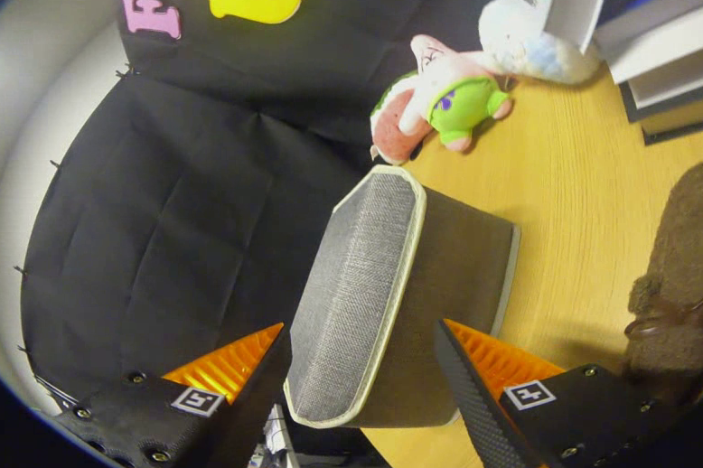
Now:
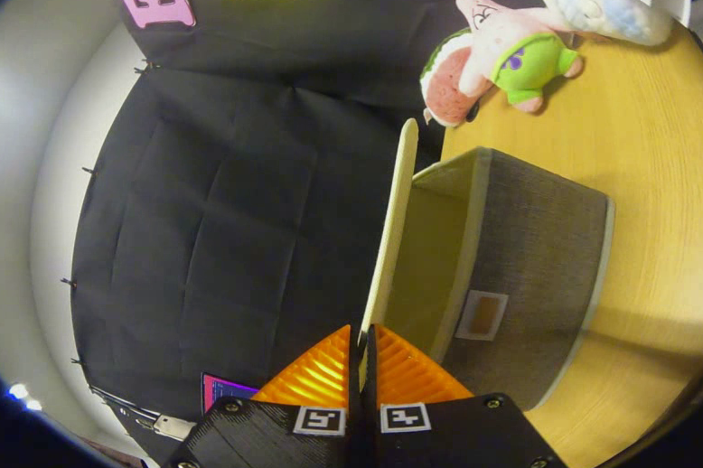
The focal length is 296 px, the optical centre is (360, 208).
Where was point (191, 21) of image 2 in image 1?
[177, 34]
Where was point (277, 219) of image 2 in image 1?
[225, 237]
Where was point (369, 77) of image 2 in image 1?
[329, 110]
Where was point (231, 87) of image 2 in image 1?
[202, 104]
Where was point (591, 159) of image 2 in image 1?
[504, 193]
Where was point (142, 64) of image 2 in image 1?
[124, 68]
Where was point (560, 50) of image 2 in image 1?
[491, 92]
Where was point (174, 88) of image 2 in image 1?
[149, 98]
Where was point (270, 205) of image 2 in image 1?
[220, 223]
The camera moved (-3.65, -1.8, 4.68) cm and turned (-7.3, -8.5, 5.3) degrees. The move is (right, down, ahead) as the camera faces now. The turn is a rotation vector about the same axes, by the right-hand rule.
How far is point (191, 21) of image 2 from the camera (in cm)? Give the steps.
In image 1: (177, 34)
Lens distortion: too large to triangulate
Depth by eye ≈ 73.0 cm
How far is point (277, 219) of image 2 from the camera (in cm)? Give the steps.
In image 1: (225, 237)
Lens distortion: too large to triangulate
Depth by eye ≈ 102.1 cm
